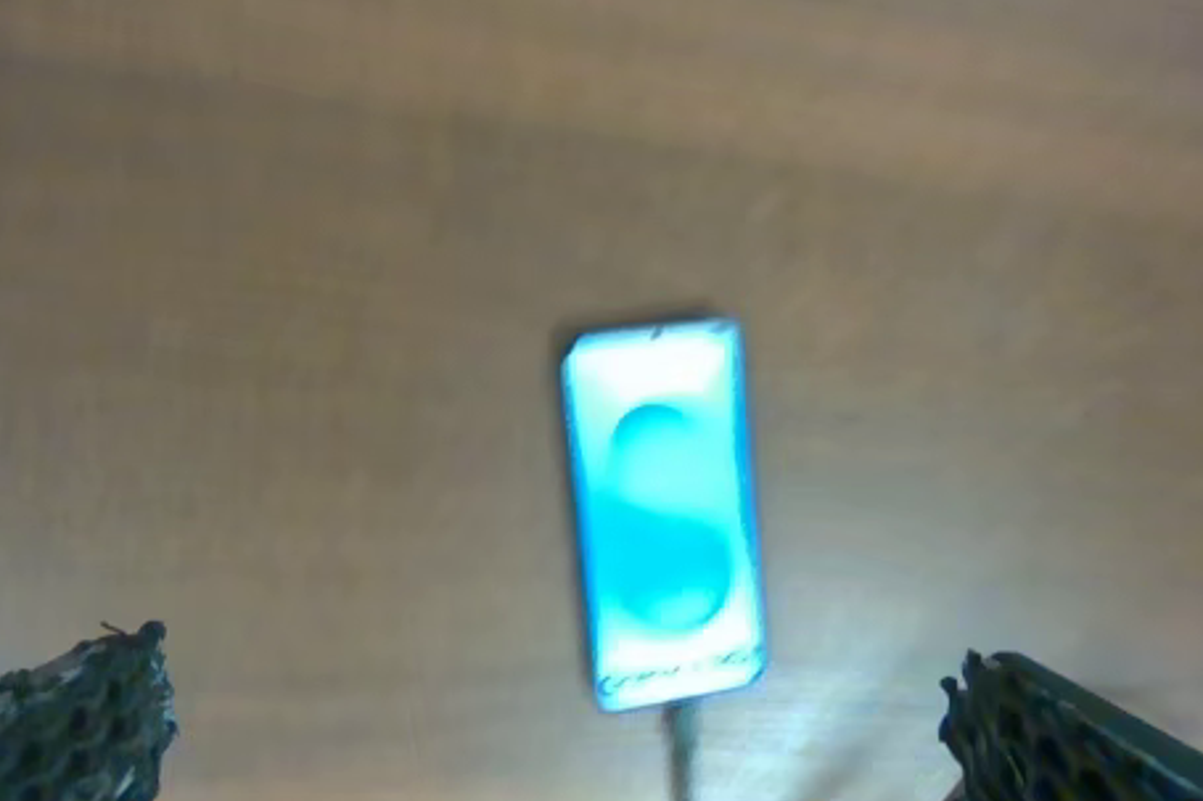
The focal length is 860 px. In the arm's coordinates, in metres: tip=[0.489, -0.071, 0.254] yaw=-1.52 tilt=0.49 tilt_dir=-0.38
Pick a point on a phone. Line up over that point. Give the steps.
Phone: at (649, 376)
Where the gripper would land: (435, 461)
Error right in the picture ≈ 0.086 m
Error up in the picture ≈ 0.036 m
Picture right, in the arm's axes = (cos(yaw), sin(yaw)) = (cos(-1.52), sin(-1.52)) = (0.051, -0.999)
Picture up, in the arm's axes = (-sin(yaw), cos(yaw)) = (0.999, 0.051)
Move = error right · picture right + error up · picture up = 0.086 · (0.051, -0.999) + 0.036 · (0.999, 0.051) = (0.040, -0.084) m
Target = tip + move = (0.489, -0.071) + (0.040, -0.084) = (0.529, -0.155) m
Distance to move = √(0.040² + (-0.084)²) = 0.093 m
Already lined up (within 0.02 m)? 0.093 ≥ 0.02, so no
